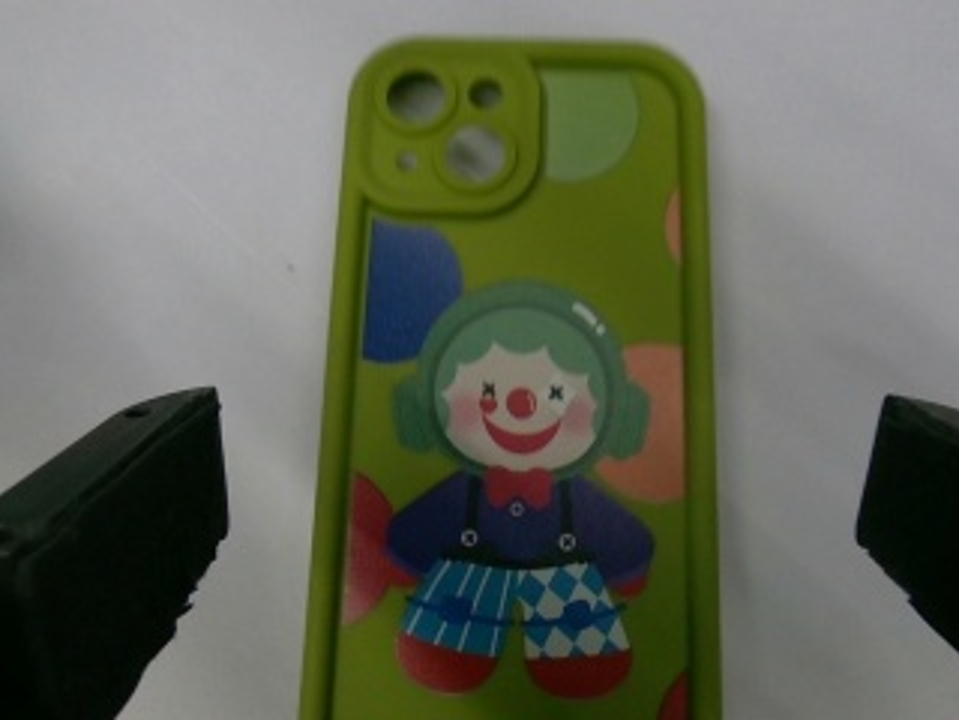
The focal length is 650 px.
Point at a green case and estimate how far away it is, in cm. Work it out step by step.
Location: (513, 586)
Edge pixels: (328, 379), (711, 379)
Apparent span = 711 - 328 = 383 px
Actual span ≈ 7.4 cm
Distance = focal length * actual span / apparent span = 650 * 7.4 / 383 = 12.6 cm
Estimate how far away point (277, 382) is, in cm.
14.0
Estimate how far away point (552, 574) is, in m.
0.119
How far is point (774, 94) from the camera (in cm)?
14.5
